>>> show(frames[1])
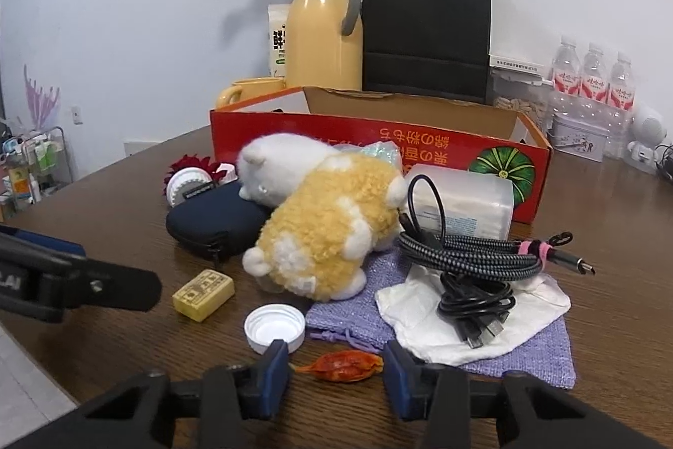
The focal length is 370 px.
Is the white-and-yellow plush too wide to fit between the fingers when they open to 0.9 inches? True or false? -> true
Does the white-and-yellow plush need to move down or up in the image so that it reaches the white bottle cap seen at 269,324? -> down
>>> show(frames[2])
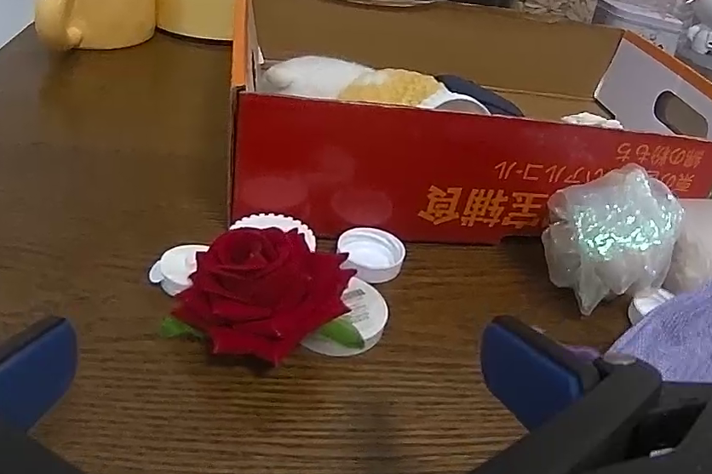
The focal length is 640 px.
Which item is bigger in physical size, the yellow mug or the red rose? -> the yellow mug
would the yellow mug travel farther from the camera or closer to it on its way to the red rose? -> closer
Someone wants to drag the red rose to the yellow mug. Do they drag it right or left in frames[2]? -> left
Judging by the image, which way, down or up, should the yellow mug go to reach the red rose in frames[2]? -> down
